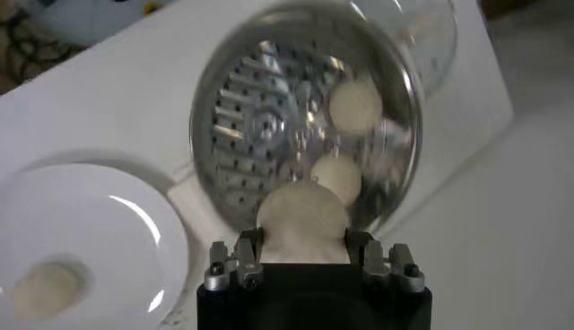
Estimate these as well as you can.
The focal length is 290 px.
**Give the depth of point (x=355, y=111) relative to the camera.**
~15.5 inches

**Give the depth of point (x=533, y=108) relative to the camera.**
~30.4 inches

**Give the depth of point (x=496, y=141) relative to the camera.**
~28.9 inches

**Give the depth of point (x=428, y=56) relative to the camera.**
~25.0 inches

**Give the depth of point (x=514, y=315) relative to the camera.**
~15.8 inches

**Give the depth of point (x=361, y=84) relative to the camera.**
~15.8 inches

